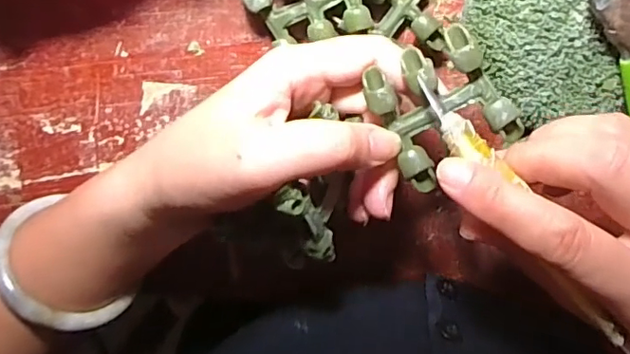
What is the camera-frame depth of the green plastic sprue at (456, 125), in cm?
22.6
